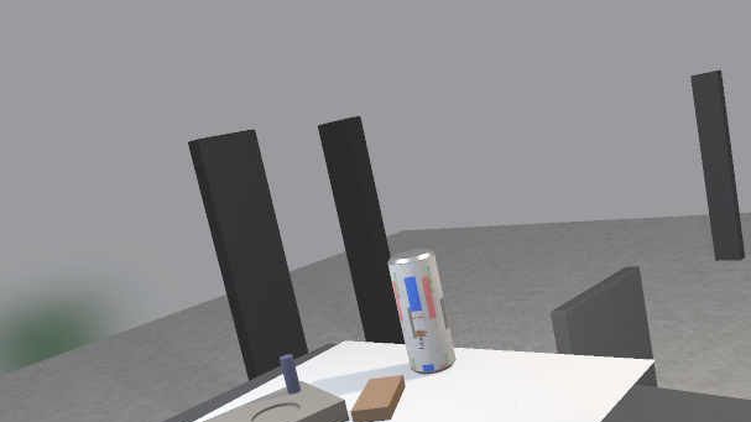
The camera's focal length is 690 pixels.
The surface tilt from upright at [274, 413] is 88°.
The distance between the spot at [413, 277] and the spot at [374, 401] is 140 millimetres.
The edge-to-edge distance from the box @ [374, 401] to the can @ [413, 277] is 31 millimetres.
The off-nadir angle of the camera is 84°.
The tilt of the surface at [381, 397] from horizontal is 0°.
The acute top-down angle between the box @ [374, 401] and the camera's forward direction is 14°.
